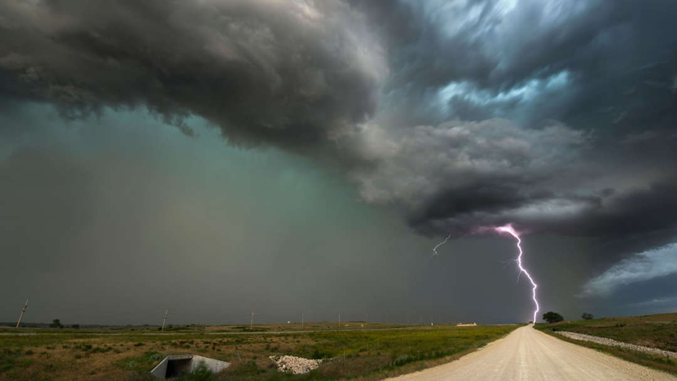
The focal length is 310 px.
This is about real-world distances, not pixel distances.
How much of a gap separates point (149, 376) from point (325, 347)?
1482 inches

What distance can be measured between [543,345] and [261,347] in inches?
1750

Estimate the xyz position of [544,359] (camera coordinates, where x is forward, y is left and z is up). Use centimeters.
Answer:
(3047, -1998, -1644)

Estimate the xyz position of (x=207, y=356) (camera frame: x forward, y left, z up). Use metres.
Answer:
(38.72, 16.19, -20.48)

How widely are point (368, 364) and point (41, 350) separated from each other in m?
36.7

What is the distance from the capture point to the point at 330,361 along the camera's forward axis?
39.4 meters

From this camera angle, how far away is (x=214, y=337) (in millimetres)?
67188

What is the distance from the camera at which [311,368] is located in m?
38.0

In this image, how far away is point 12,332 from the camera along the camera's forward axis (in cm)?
6556

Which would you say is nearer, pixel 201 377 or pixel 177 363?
pixel 201 377

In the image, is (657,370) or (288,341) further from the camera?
(288,341)

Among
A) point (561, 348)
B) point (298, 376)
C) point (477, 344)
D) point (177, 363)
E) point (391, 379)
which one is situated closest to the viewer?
point (391, 379)

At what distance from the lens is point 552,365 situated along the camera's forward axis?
2692 centimetres

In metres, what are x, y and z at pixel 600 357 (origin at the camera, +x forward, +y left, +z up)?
(34.88, -29.14, -18.51)

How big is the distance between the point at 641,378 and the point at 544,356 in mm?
11923

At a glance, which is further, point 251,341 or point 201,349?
point 251,341

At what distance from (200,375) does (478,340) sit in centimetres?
5433

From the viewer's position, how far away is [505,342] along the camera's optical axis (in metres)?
57.4

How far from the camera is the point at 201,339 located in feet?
205

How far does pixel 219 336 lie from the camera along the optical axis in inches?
2795

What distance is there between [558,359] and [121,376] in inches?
1601

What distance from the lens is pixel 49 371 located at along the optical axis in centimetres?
2875

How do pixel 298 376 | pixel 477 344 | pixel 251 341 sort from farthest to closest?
pixel 251 341
pixel 477 344
pixel 298 376
